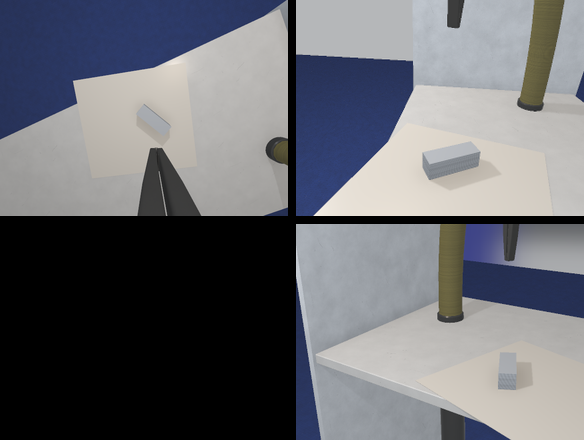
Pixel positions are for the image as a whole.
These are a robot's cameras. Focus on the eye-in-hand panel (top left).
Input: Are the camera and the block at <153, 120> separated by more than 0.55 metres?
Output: nope
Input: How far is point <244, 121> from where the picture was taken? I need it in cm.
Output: approximately 40.7 centimetres
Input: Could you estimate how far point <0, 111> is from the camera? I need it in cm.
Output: approximately 136.8 centimetres
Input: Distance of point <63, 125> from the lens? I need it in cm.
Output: approximately 43.4 centimetres
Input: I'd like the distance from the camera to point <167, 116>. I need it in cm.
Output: approximately 41.5 centimetres
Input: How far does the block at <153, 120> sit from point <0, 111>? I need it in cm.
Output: approximately 200.7 centimetres
